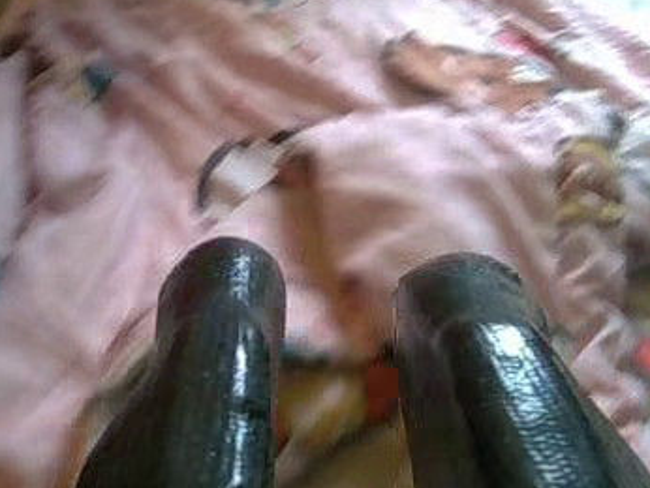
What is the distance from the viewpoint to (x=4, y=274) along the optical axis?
1.295 feet

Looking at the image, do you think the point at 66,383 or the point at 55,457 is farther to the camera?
the point at 66,383

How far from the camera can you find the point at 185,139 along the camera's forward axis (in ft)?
1.946

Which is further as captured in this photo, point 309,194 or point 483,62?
point 483,62

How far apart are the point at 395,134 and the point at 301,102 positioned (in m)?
0.203

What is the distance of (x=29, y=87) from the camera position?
23.98 inches

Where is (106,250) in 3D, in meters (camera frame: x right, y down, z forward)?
(-0.127, 0.004, 0.434)

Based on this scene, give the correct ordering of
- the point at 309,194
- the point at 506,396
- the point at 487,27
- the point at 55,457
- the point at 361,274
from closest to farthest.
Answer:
the point at 506,396 → the point at 55,457 → the point at 361,274 → the point at 309,194 → the point at 487,27

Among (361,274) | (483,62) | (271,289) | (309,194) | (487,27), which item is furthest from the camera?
(487,27)

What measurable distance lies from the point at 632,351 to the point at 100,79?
1.553 ft

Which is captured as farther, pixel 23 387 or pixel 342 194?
pixel 342 194

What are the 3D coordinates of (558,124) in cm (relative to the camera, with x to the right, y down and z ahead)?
(15.8, -8.1, 52.7)

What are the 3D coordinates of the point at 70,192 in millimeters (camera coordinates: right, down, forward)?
(-162, -33, 475)

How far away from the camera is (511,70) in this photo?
78.4cm

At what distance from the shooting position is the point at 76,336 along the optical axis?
14.53 inches

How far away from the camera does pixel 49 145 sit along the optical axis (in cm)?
52.1

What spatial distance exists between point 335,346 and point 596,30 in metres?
0.647

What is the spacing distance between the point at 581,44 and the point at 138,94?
0.479 m

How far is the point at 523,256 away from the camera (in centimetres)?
43.2

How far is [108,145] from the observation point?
1.807ft

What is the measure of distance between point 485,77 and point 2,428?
58.9cm

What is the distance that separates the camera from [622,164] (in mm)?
540

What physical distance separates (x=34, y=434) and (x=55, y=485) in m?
0.025
